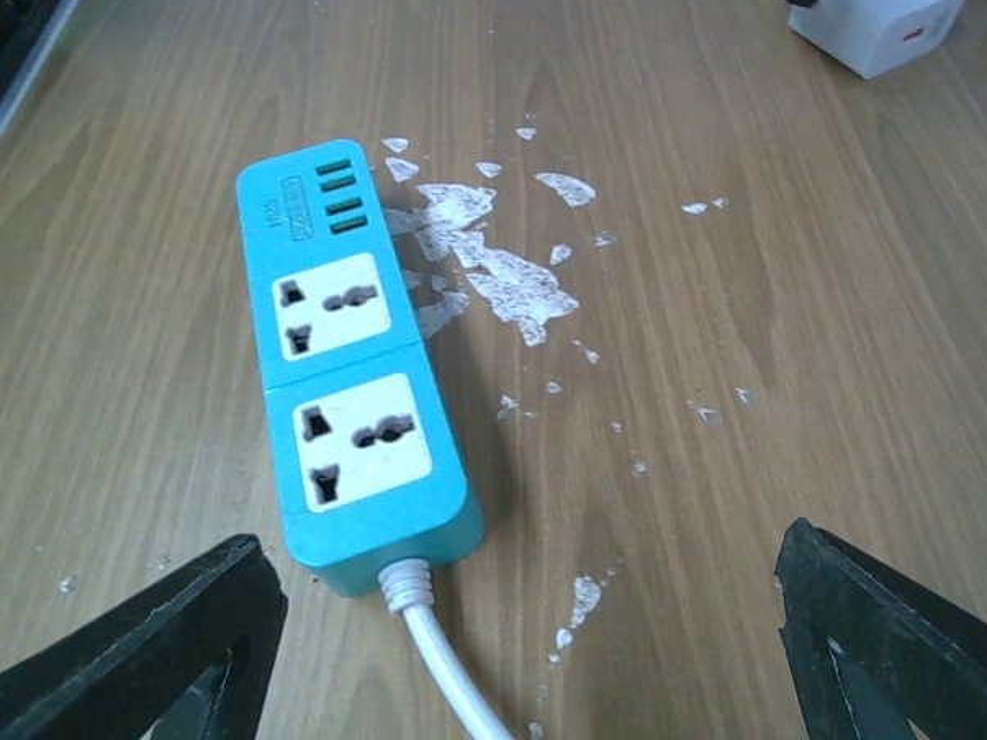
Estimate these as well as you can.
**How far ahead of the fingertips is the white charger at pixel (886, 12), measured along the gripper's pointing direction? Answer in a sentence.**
The approach depth from the fingertips to the white charger at pixel (886, 12) is about 23.4cm.

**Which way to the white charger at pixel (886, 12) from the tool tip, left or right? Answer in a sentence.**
In this image, the white charger at pixel (886, 12) sits on the gripper's right.

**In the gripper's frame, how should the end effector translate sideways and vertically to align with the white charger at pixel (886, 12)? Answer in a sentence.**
The alignment correction needed for the white charger at pixel (886, 12) in the gripper's frame is 15.2cm to the right and 8.1cm up.

